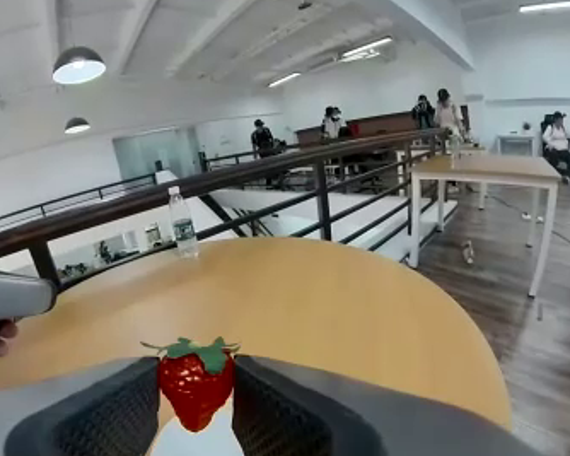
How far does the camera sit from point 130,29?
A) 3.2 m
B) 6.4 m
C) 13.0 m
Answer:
A)
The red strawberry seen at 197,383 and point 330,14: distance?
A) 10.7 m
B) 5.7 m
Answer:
B)
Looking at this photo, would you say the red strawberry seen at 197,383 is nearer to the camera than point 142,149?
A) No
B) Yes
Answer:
B)
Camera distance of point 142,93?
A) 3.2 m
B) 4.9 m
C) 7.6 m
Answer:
B)
